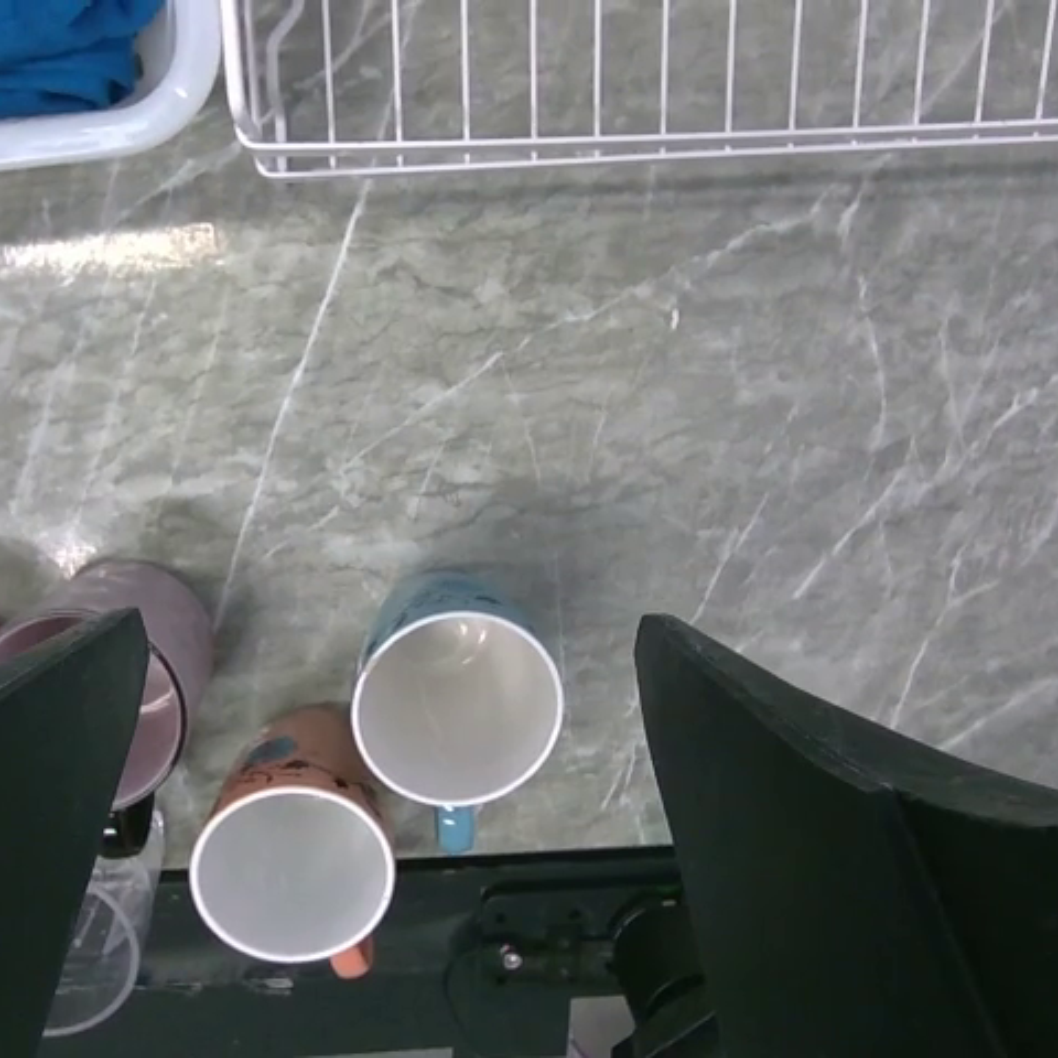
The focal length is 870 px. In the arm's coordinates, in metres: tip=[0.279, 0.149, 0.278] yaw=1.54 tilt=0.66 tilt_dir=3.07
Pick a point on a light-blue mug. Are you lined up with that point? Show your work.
Light-blue mug: at (459, 699)
Going straight down, the gripper lands at: (391, 439)
Error right in the picture ~ 0.033 m
Error up in the picture ~ -0.120 m
Picture right, in the arm's axes = (cos(yaw), sin(yaw)) = (cos(1.54), sin(1.54)) = (0.031, 1.000)
Picture up, in the arm's axes = (-sin(yaw), cos(yaw)) = (-1.000, 0.031)
Move = error right * picture right + error up * picture up = 0.033 * (0.031, 1.000) + (-0.120) * (-1.000, 0.031) = (0.121, 0.029) m
Goal = tip + move = (0.279, 0.149) + (0.121, 0.029) = (0.400, 0.178) m
Length of the move = sqrt(0.121**2 + 0.029**2) = 0.124 m
Lined up (within 0.02 m)? 0.124 >= 0.02, so no
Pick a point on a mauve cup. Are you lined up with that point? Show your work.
Mauve cup: at (106, 585)
Going straight down, the gripper lands at: (391, 439)
Error right in the picture ~ -0.121 m
Error up in the picture ~ -0.055 m
Picture right, in the arm's axes = (cos(yaw), sin(yaw)) = (cos(1.54), sin(1.54)) = (0.031, 1.000)
Picture up, in the arm's axes = (-sin(yaw), cos(yaw)) = (-1.000, 0.031)
Move = error right * picture right + error up * picture up = -0.121 * (0.031, 1.000) + (-0.055) * (-1.000, 0.031) = (0.051, -0.123) m
Goal = tip + move = (0.279, 0.149) + (0.051, -0.123) = (0.330, 0.026) m
Length of the move = sqrt(0.051**2 + (-0.123)**2) = 0.133 m
Lined up (within 0.02 m)? 0.133 >= 0.02, so no
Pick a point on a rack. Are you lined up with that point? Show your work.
Rack: at (366, 87)
Going straight down, the gripper lands at: (391, 439)
Error right in the picture ~ -0.010 m
Error up in the picture ~ 0.155 m
Picture right, in the arm's axes = (cos(yaw), sin(yaw)) = (cos(1.54), sin(1.54)) = (0.031, 1.000)
Picture up, in the arm's axes = (-sin(yaw), cos(yaw)) = (-1.000, 0.031)
Move = error right * picture right + error up * picture up = -0.010 * (0.031, 1.000) + 0.155 * (-1.000, 0.031) = (-0.155, -0.005) m
Goal = tip + move = (0.279, 0.149) + (-0.155, -0.005) = (0.124, 0.144) m
Length of the move = sqrt((-0.155)**2 + (-0.005)**2) = 0.155 m
Lined up (within 0.02 m)? 0.155 >= 0.02, so no
